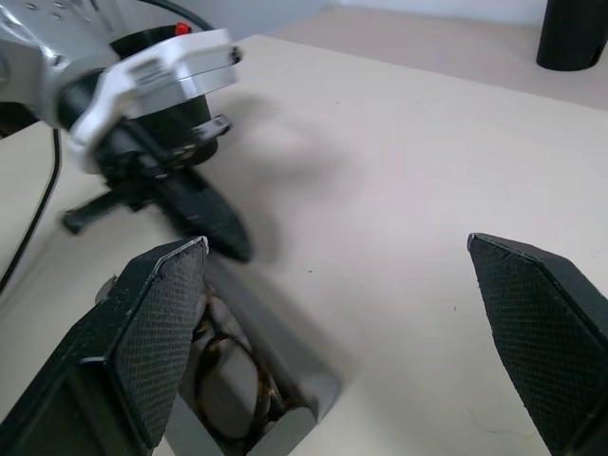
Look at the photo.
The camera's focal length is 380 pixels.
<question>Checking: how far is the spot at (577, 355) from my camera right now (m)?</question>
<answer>0.061 meters</answer>
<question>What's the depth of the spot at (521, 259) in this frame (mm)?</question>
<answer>77 millimeters</answer>
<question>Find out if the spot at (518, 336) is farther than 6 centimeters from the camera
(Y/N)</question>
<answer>Y</answer>
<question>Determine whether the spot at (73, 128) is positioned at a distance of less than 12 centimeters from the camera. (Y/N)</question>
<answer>N</answer>
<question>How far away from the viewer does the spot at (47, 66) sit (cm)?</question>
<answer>22.4 centimeters</answer>
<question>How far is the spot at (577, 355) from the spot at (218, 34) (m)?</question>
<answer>0.198 meters</answer>
